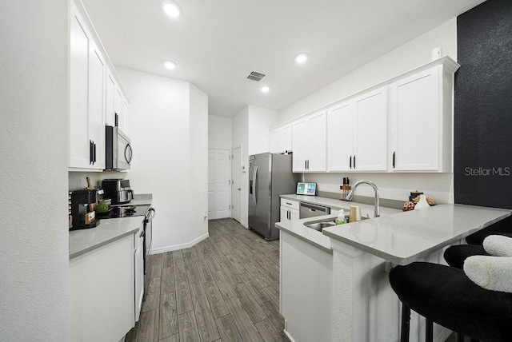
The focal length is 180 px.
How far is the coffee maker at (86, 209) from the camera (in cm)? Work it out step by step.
Edge pixels: (84, 188), (84, 229)
Physical size ≈ 29.3 cm
Size in pixels = 229 - 188 = 41 px
Depth = focal length × physical size / size in pixels = 180 × 29.3 / 41 = 128.6 cm
